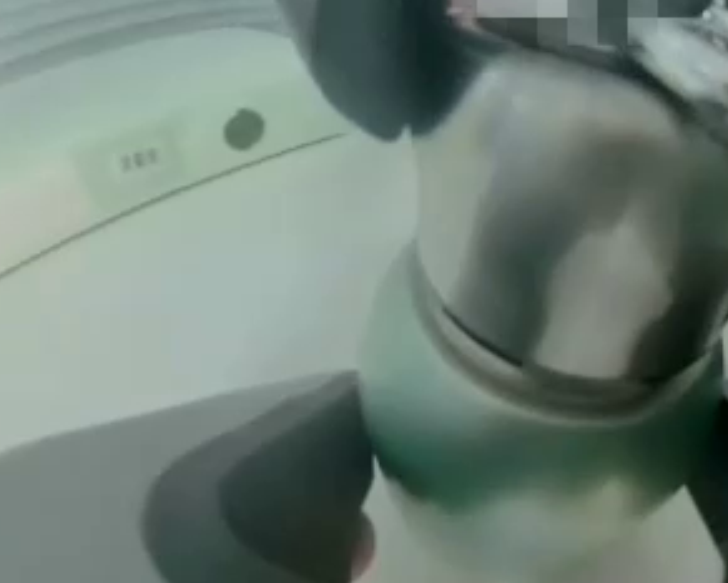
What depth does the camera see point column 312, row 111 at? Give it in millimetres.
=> 276 millimetres
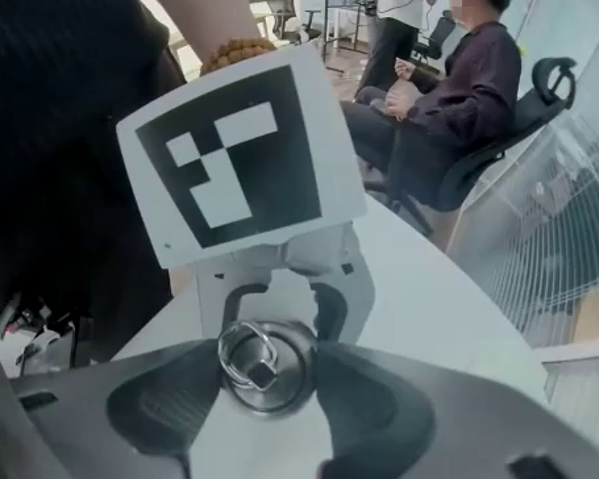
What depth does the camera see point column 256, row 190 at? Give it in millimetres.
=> 80 millimetres
